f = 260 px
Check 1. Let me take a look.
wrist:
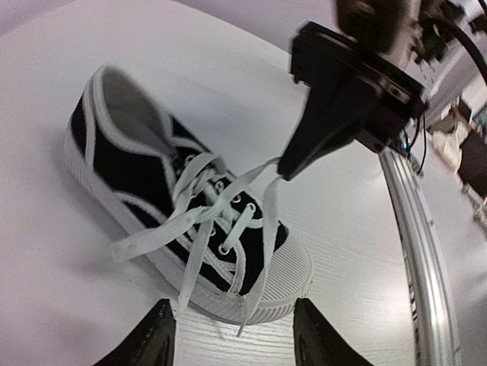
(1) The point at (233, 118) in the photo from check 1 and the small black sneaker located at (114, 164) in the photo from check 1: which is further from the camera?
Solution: the point at (233, 118) in the photo from check 1
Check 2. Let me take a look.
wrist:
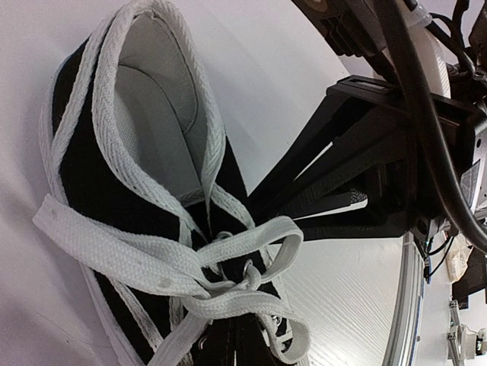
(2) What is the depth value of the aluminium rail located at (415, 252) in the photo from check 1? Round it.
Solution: 32 cm
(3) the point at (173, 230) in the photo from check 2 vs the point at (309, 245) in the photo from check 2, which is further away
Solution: the point at (309, 245) in the photo from check 2
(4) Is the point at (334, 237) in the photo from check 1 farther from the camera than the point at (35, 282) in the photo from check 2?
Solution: yep
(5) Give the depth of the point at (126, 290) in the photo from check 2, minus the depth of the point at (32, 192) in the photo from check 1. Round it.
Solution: -12 cm
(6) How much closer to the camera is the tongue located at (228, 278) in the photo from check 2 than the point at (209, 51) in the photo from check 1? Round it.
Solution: 39 cm
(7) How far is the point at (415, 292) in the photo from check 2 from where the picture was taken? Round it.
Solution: 36 cm
